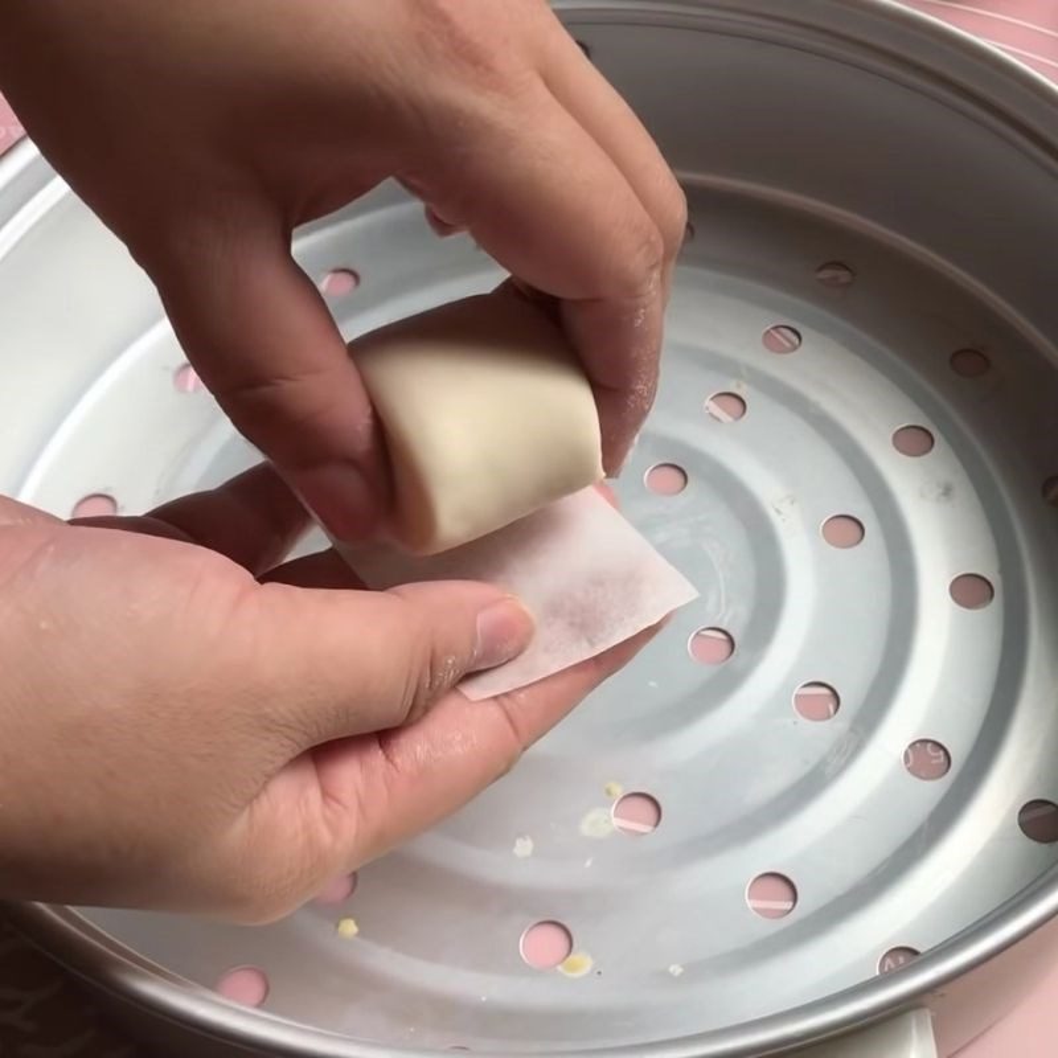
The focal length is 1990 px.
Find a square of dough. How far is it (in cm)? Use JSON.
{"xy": [479, 418], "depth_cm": 33.0}
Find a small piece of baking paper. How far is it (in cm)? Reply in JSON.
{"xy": [553, 583], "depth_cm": 36.7}
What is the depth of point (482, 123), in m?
0.302
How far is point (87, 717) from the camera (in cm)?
28.4
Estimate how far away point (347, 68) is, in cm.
29.4
